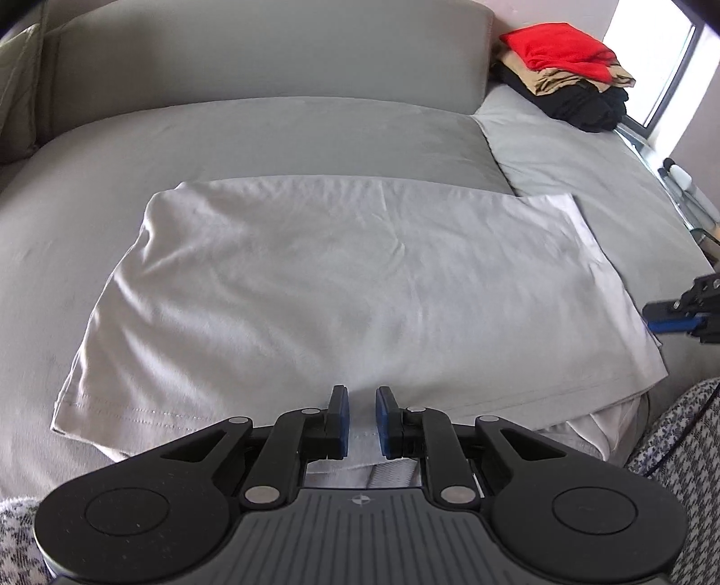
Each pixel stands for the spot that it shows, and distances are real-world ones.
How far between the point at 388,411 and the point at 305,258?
150 mm

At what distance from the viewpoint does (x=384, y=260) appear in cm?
24.4

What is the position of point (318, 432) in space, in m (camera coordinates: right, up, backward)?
(-0.013, -0.035, -0.094)

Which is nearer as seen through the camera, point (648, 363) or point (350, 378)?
point (350, 378)

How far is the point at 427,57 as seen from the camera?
44.6 cm

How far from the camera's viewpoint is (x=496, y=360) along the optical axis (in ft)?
0.66

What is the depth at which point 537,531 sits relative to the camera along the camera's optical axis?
0.04 m

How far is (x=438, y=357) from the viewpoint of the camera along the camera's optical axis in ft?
0.64

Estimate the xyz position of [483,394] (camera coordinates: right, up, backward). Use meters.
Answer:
(0.070, -0.047, -0.181)

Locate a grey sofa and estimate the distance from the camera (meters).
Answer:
(270, 135), 0.349 meters

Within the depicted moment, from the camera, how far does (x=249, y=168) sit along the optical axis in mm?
304

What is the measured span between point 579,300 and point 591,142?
1.074 ft

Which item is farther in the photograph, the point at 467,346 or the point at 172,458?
the point at 467,346

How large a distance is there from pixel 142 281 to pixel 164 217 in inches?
3.18

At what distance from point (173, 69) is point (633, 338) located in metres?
0.73

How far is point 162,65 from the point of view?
1.227 ft

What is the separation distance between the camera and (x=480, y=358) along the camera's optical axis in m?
0.20

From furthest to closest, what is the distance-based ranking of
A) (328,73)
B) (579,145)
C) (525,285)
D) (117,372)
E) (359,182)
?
(328,73) > (579,145) > (359,182) > (525,285) > (117,372)
